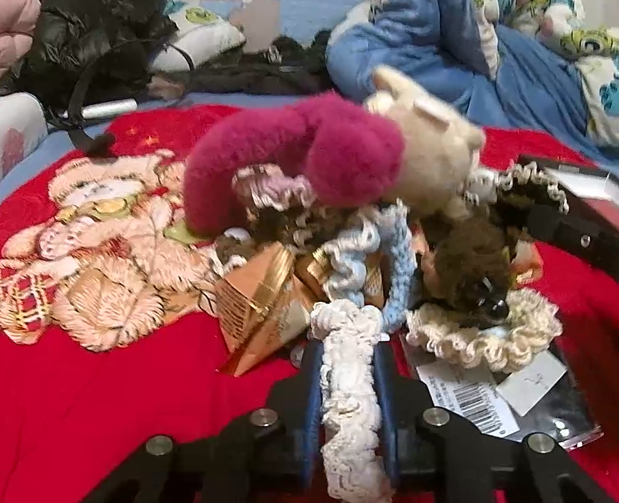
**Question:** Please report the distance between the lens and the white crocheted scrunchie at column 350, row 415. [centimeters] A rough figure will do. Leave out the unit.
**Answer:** 9

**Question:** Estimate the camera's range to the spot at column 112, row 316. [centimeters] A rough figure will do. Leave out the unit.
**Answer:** 16

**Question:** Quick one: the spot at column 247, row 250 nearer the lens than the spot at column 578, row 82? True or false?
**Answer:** True.

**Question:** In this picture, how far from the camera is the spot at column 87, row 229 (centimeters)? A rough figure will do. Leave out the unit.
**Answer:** 22

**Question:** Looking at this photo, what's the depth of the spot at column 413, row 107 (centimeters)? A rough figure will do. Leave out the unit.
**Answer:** 15

